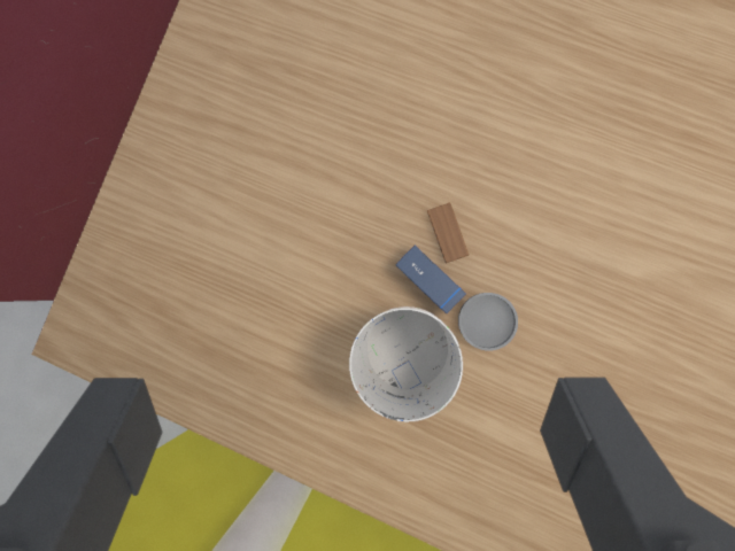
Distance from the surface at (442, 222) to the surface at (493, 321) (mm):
106
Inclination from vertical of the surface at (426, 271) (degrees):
90
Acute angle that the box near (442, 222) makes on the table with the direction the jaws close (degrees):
71
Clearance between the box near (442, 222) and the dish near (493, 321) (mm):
37
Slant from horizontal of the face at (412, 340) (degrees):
0
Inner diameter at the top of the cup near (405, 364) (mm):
81
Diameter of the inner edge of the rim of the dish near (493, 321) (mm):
49
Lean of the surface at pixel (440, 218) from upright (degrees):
90
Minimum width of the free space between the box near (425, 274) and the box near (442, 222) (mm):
9
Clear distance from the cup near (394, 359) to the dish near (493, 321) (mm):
14
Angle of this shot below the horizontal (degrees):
84
